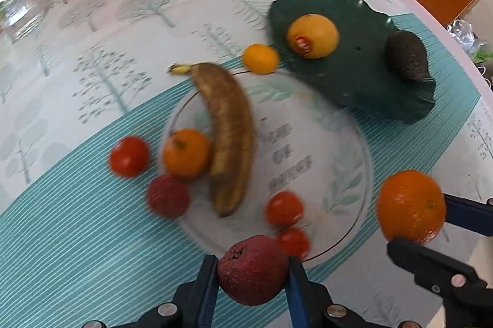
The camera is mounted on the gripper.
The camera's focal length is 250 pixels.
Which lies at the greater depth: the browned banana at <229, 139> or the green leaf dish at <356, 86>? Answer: green leaf dish
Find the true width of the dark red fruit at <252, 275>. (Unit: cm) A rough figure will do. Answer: 3
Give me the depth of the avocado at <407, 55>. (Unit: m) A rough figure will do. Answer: 0.23
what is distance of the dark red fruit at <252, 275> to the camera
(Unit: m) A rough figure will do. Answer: 0.10
